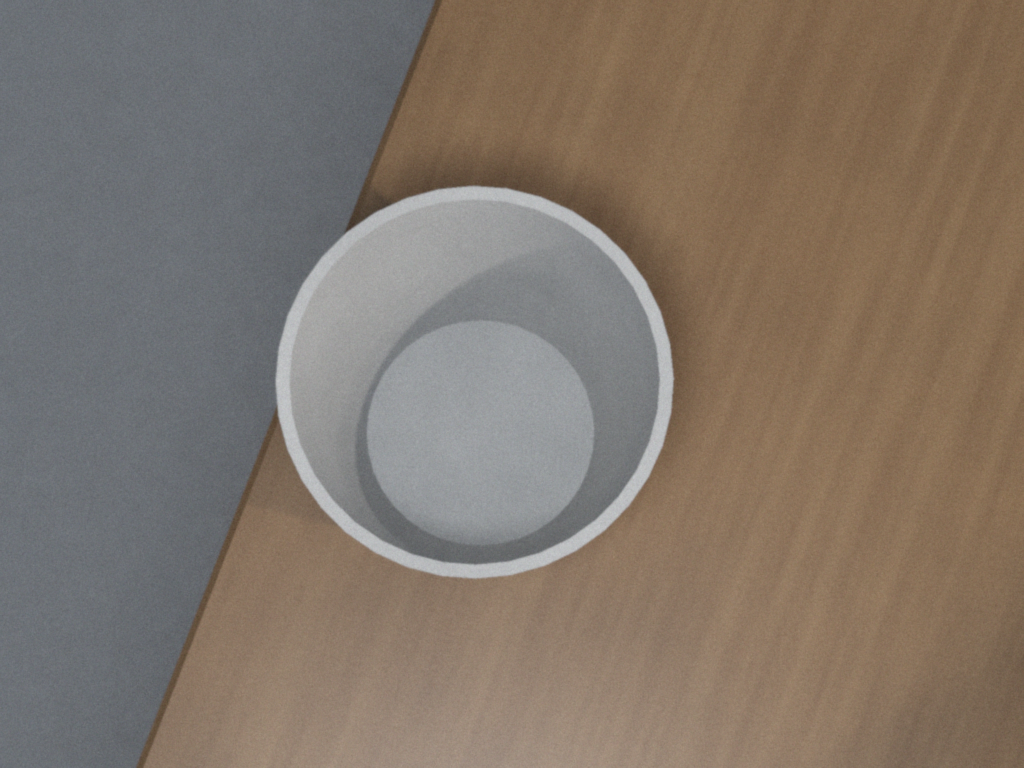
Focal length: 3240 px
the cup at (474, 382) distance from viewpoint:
804 mm
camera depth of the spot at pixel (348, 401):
782 mm
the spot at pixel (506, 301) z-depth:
792 mm
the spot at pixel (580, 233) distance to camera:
731 mm
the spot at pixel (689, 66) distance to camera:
821 mm
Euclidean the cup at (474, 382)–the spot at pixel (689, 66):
98 mm
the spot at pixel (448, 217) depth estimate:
741 mm
